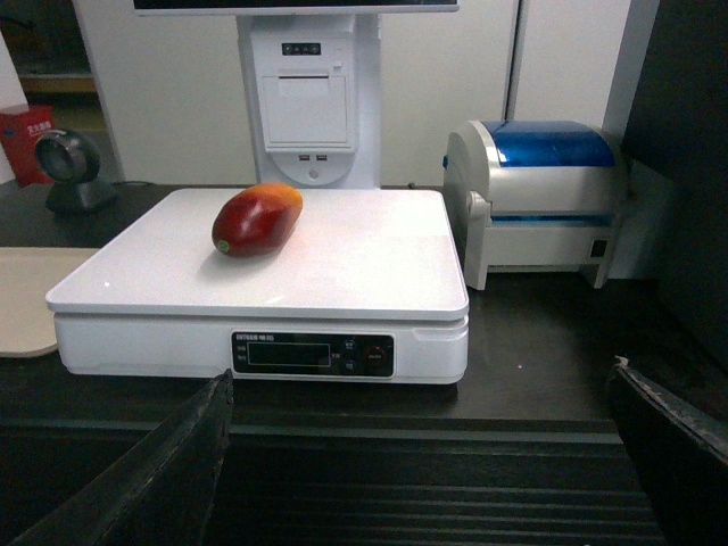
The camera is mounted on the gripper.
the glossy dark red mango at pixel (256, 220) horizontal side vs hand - left
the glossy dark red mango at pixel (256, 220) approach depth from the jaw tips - 30 centimeters
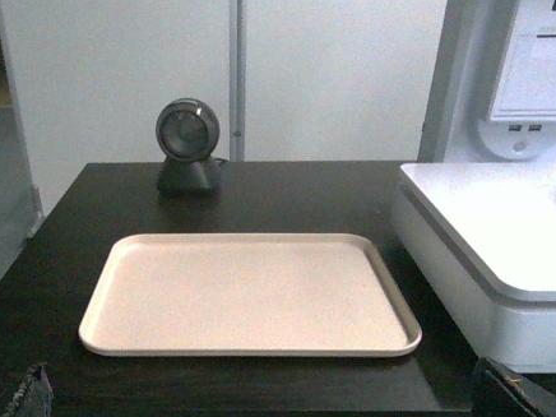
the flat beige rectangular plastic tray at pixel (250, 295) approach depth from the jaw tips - 37 centimeters
